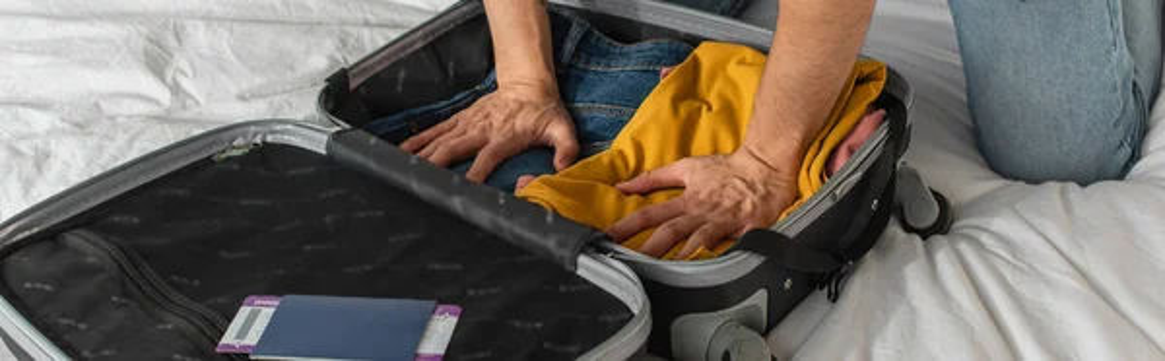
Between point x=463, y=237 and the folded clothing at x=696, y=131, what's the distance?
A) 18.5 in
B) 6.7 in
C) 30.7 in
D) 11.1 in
D
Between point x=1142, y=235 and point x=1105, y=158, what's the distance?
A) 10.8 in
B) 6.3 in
B
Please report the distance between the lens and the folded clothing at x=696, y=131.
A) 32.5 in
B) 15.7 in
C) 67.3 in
C
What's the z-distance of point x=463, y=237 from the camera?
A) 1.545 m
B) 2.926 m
A
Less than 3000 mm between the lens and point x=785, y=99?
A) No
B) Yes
B
